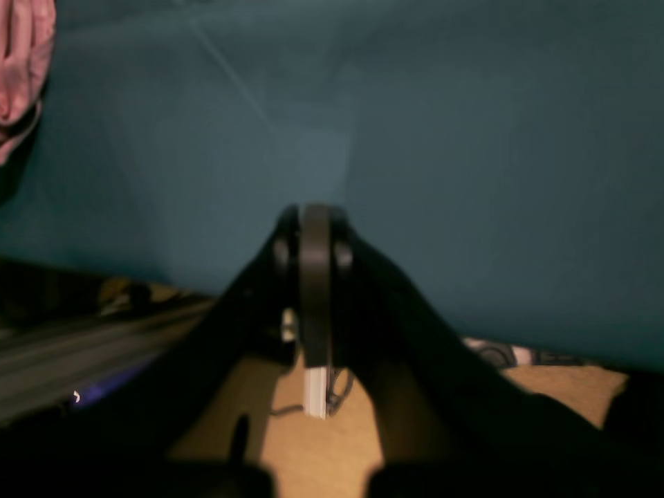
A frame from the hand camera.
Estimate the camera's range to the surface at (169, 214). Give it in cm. Approx. 23.6 centimeters.
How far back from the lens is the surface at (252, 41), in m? Approx. 0.207 meters.
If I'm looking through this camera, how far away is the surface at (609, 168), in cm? Approx. 15.3 centimeters.
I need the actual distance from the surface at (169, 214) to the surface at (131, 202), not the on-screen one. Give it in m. Approx. 0.035 meters.
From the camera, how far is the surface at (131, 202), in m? Approx. 0.248 meters.
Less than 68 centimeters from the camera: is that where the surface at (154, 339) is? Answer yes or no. Yes.
